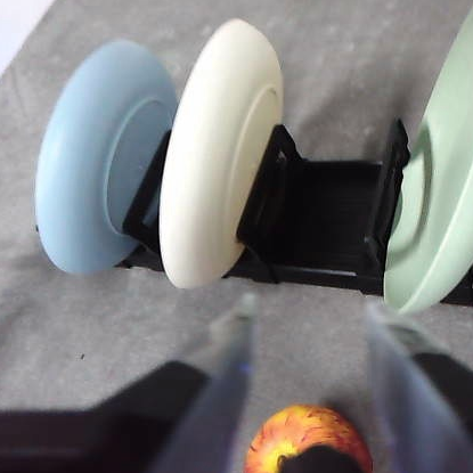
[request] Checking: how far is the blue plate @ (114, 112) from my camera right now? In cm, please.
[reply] approx. 37.6cm
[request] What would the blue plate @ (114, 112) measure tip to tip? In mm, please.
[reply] approx. 180mm
